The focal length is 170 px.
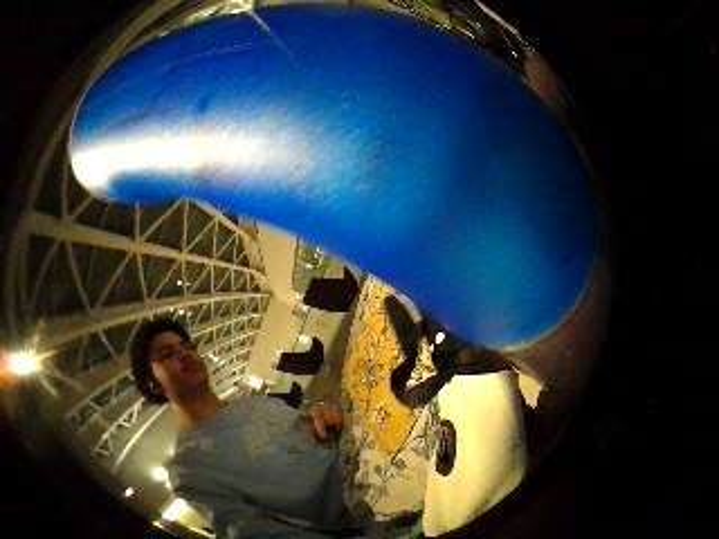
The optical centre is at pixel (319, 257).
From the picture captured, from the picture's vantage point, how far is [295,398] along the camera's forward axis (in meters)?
2.58

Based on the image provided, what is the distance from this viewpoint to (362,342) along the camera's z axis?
1.427 ft

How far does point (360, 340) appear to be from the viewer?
461 millimetres
